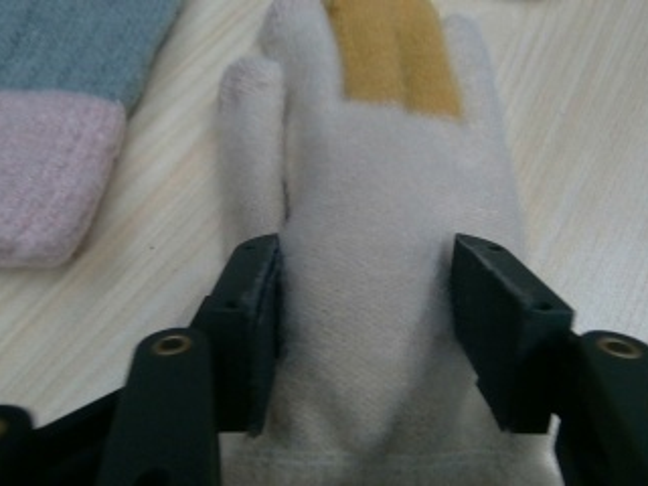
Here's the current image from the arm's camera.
Estimate the distance between the camera and the cream glove at (385, 266). Answer: The camera is 9.4 cm from the cream glove at (385, 266).
camera distance: pixel (428, 246) less than pixel (144, 57)? Answer: yes
What's the depth of pixel (448, 359) in this frame? Answer: Looks like 9.1 cm.
Does pixel (634, 88) sit beyond the 8.3 cm mark from the camera? Answer: yes
What is the Euclidean distance between pixel (144, 57) and pixel (448, 359)? Answer: approx 12.8 cm
Tell me if pixel (592, 92) is nearer to the camera than 25 cm. Answer: yes
